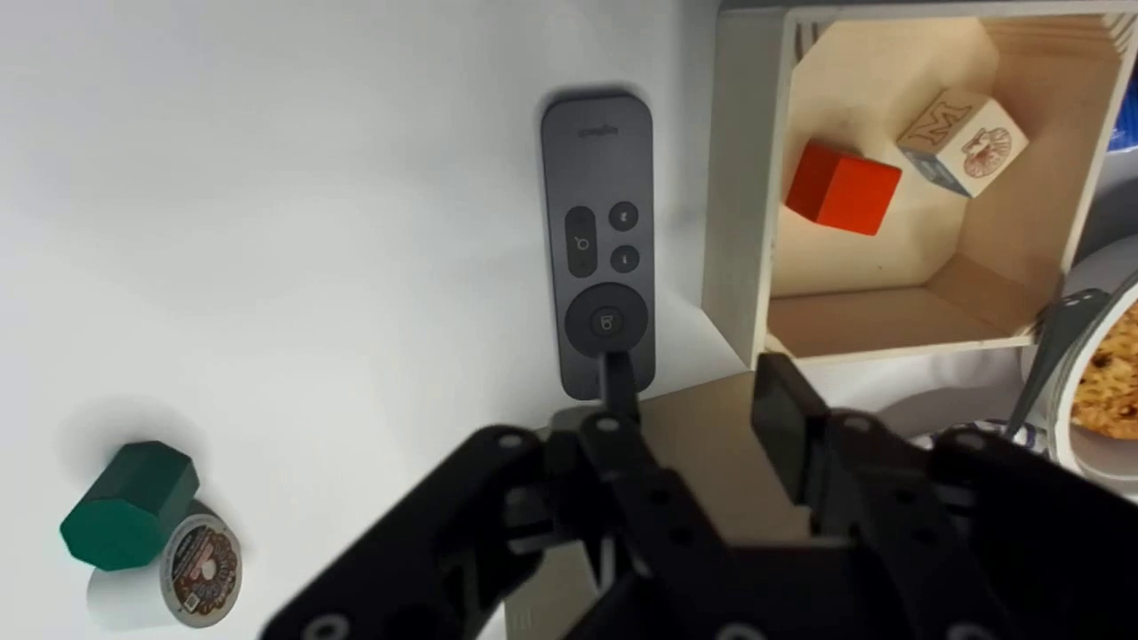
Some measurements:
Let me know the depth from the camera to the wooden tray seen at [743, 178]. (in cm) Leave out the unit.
24.7

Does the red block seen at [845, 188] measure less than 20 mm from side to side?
no

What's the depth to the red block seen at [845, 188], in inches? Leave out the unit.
10.2

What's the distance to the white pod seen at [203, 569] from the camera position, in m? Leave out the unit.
0.300

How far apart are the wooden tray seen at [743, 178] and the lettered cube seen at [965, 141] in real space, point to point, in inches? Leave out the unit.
3.7

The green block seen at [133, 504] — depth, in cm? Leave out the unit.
26.5

